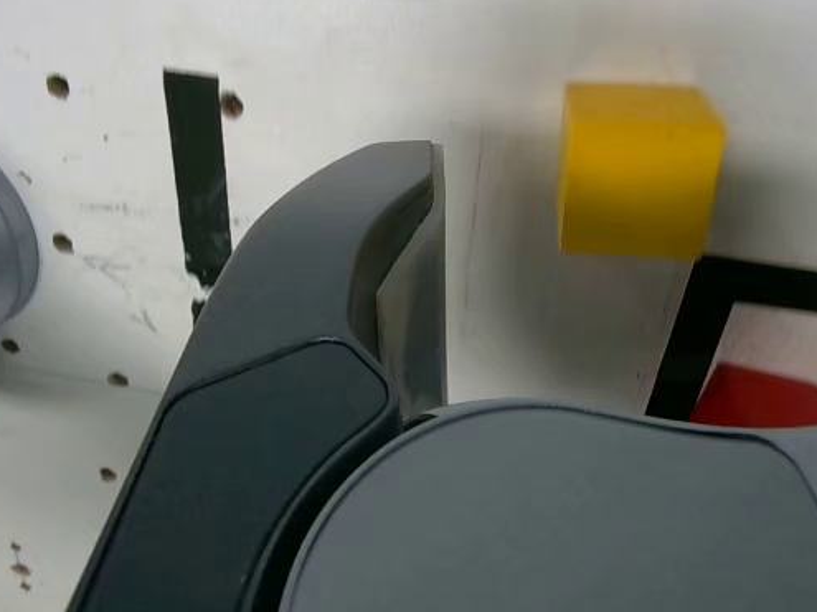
1. For a two-finger grasp, how wide is the yellow cube at 644,145 in millimeters? No need to be exact.
roughly 41 millimeters
2. Could you estimate how far the yellow cube at 644,145 is from the camera in millimeters? No need to be exact.
roughly 172 millimeters
